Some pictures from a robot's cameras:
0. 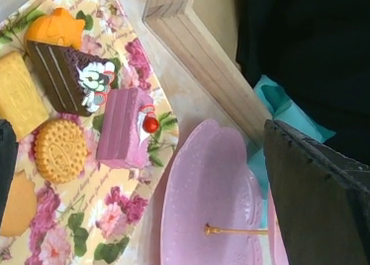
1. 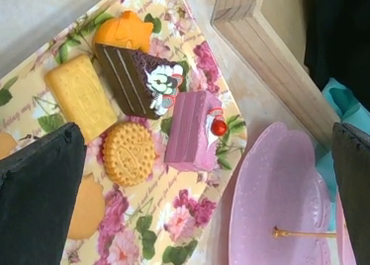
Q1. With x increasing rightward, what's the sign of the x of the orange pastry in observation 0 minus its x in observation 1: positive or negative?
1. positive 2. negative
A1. 2

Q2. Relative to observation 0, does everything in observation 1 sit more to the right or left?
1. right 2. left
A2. 1

